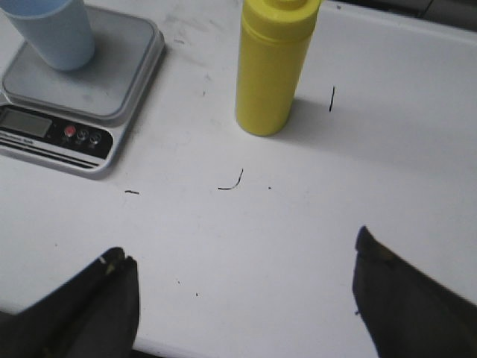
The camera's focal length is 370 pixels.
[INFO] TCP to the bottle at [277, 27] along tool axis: 8.0 in.
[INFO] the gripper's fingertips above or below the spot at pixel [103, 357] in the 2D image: Above.
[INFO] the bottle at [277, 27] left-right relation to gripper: Right.
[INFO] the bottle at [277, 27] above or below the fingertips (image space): Above.
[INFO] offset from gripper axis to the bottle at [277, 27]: 1.1 in right / 2.9 in up.
